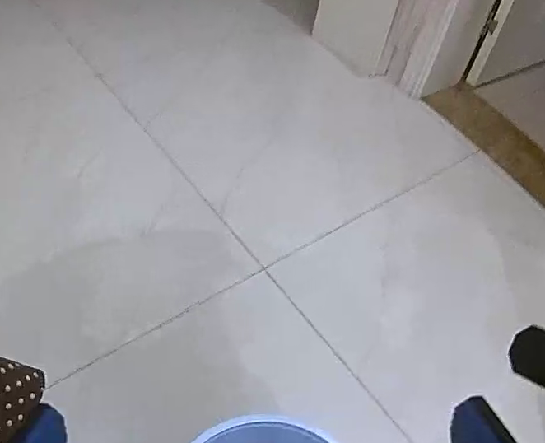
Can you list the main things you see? Tiled floor, blue round rim, doorway, spotted brown item, dark gripper parts.
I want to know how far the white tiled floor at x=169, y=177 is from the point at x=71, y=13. Around 0.9 metres.
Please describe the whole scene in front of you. I'm looking down at a floor of large, pale tiles with thin dark lines between them. A doorway with a white frame and a brown threshold is at the upper right, and the rounded rim of something blue shows at the bottom. Dark parts that look like my gripper show at the edges, along with a brown item with light dots at the lower left.
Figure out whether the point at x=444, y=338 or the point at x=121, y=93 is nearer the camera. The point at x=444, y=338.
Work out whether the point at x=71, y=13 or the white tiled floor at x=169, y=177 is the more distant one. The point at x=71, y=13.
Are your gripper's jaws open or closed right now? They look open.
